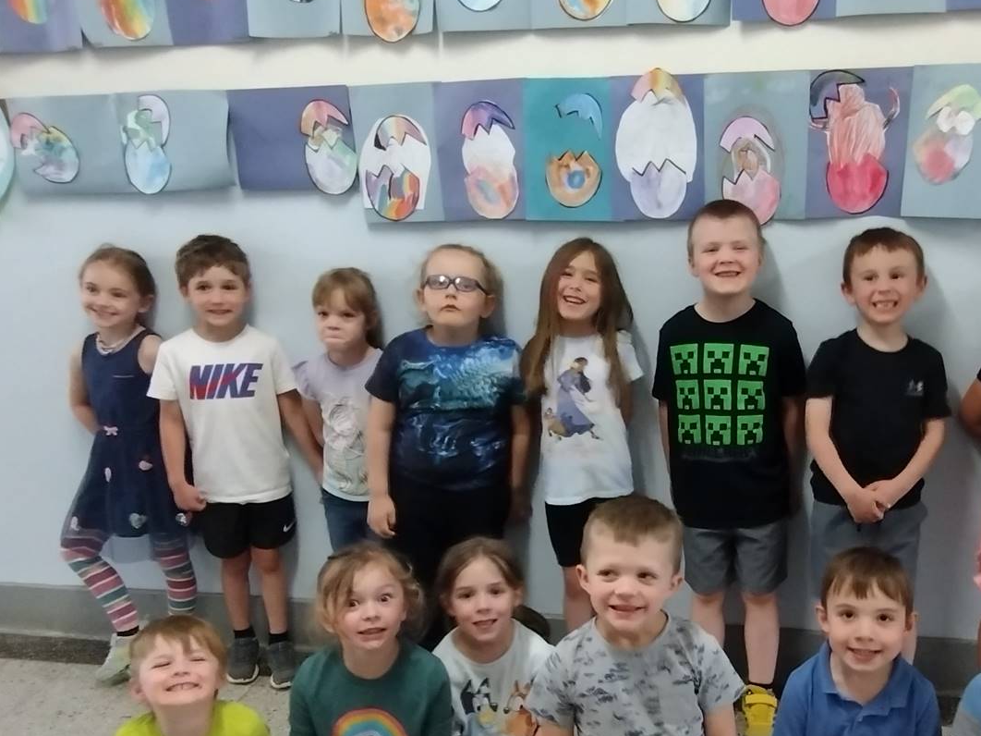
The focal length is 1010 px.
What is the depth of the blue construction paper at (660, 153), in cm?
199.4
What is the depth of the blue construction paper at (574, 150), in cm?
203.1
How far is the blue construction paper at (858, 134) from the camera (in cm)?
193.1
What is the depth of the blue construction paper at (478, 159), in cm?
207.2
